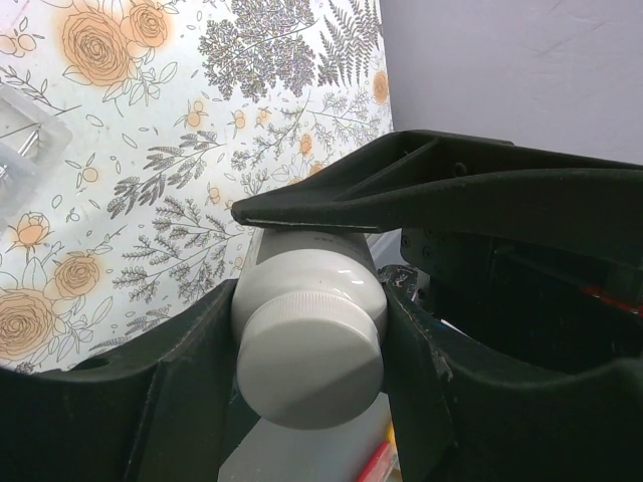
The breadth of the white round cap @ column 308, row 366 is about 38 mm.
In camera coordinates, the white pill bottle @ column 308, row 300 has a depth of 104 mm.
